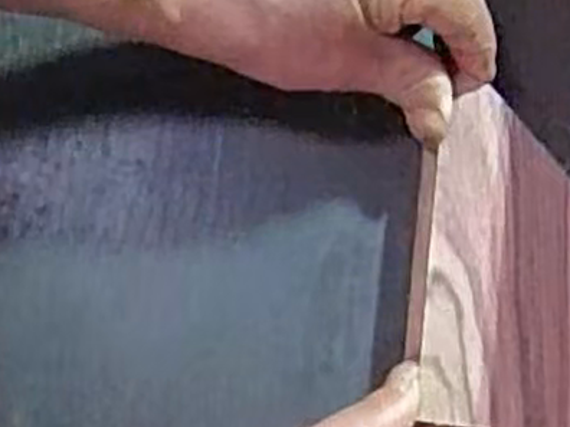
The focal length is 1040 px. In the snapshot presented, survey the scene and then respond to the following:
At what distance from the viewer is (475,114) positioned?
0.402 metres

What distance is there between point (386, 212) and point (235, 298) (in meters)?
0.070

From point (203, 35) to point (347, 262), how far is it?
0.367ft

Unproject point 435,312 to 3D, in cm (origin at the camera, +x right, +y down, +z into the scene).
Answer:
(5.7, 3.7, 39.3)

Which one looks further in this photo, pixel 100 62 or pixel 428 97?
pixel 100 62

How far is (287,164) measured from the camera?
0.427 metres

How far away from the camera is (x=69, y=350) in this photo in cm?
42.1

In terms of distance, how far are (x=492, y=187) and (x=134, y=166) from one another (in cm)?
14.6

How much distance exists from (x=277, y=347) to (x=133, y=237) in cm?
7.3

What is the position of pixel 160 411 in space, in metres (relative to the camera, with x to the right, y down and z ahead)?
(-0.049, 0.078, 0.417)

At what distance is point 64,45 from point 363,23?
14.2 cm

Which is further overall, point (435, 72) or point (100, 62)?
point (100, 62)

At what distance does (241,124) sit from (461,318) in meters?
0.123

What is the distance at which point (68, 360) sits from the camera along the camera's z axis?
0.420 metres

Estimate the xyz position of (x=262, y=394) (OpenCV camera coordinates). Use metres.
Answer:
(-0.008, 0.071, 0.415)

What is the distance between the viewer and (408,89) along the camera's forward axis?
0.392 meters

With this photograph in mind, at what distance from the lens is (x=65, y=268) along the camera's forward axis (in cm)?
42.3

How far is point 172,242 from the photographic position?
1.386 ft

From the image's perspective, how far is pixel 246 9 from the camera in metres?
0.358

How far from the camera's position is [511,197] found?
40.1 cm
